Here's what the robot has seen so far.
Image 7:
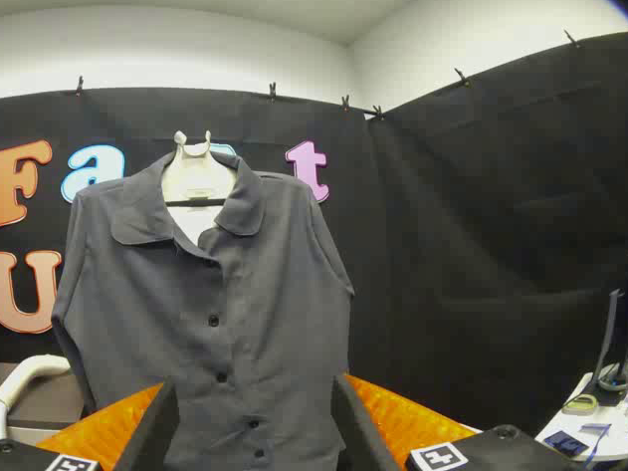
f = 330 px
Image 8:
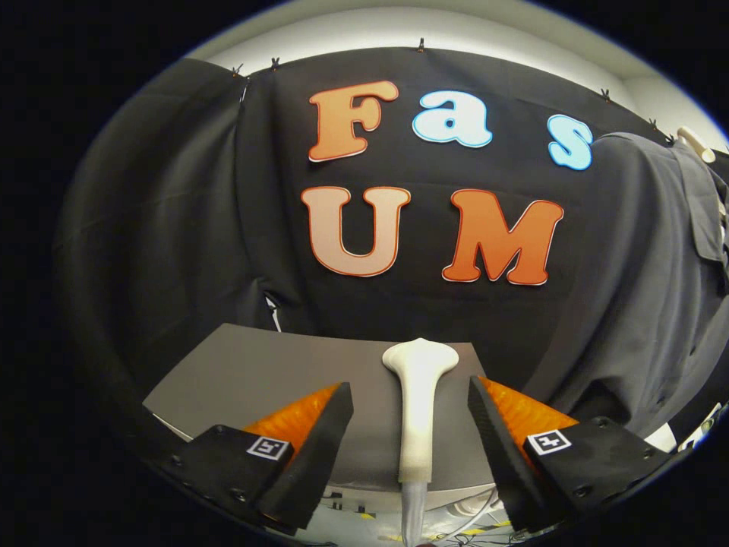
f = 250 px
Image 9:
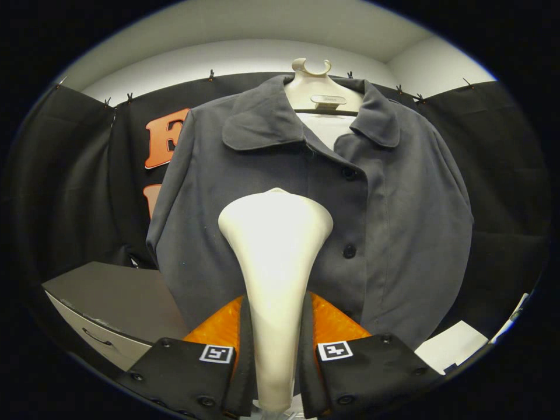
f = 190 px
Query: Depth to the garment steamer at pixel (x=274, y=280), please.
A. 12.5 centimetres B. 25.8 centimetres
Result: A
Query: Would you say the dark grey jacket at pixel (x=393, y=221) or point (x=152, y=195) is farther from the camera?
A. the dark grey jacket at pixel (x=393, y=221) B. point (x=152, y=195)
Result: B
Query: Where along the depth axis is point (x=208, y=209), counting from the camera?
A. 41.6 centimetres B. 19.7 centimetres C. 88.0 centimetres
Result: B
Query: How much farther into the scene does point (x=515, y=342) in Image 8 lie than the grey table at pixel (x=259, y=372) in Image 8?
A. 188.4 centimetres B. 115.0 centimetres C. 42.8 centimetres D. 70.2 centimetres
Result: C
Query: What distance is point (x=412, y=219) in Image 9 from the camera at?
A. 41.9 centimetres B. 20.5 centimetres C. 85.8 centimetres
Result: B
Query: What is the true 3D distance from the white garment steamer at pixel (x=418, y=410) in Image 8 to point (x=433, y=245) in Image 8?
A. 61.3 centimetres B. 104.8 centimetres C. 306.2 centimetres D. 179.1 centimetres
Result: A
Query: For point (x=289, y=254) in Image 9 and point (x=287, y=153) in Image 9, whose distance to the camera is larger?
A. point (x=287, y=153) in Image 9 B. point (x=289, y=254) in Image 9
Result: A
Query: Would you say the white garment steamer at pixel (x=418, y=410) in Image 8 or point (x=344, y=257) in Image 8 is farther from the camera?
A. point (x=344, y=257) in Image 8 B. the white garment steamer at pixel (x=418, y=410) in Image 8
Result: A
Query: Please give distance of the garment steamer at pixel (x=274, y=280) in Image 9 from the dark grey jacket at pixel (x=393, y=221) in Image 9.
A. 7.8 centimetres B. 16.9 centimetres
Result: B
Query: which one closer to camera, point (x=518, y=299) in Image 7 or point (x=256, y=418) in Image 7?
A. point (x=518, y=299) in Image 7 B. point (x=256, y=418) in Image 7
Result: B
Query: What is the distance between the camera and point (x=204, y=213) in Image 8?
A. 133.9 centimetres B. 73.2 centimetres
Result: B
